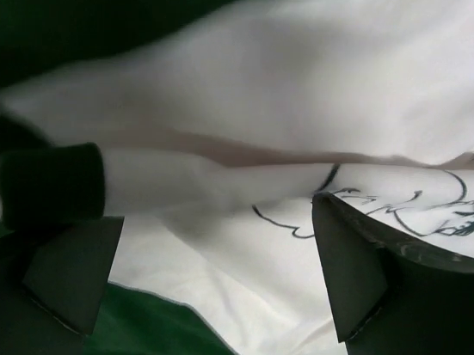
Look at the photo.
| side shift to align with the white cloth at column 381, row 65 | right: 6.0 centimeters |
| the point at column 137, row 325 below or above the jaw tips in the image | below |
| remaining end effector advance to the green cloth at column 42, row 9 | 0.7 centimeters |
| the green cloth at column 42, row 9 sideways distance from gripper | left: 4.5 centimeters |
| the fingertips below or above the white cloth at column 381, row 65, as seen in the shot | below |
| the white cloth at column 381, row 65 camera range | 12.1 centimeters |
